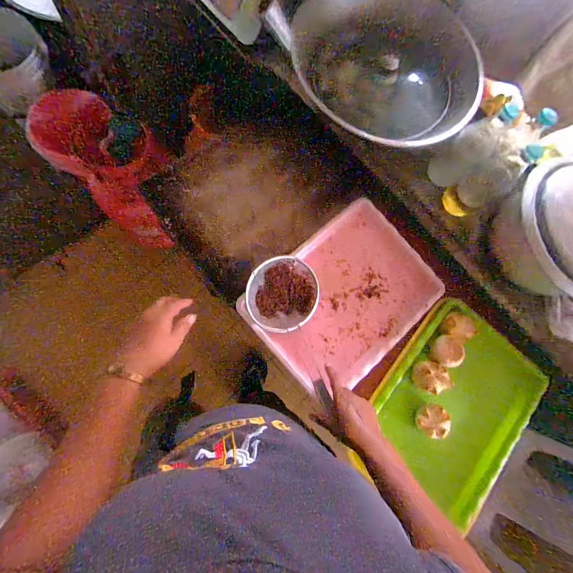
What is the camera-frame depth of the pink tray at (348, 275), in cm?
63.7
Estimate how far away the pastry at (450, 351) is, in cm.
61.3
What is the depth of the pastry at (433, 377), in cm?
59.4
